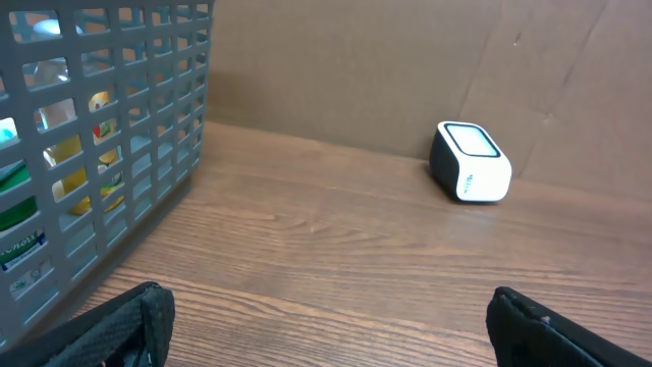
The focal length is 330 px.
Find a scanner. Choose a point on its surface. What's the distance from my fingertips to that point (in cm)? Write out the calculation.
Where the fingertips would meet: pixel (323, 301), depth ≈ 9.5 cm
Scanner: pixel (471, 163), depth ≈ 47.3 cm
Ahead = object depth - fingertip depth = 47.3 - 9.5 = 37.8 cm
Right of the fingertips ≈ 20.7 cm
Down from the fingertips ≈ -6.3 cm
Distance = √(ahead² + right² + down²) = √(37.8² + 20.7² + (-6.3)²) = 43.6 cm
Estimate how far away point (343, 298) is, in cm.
31.3
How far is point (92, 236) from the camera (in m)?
0.239
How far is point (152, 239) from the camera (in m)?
0.345
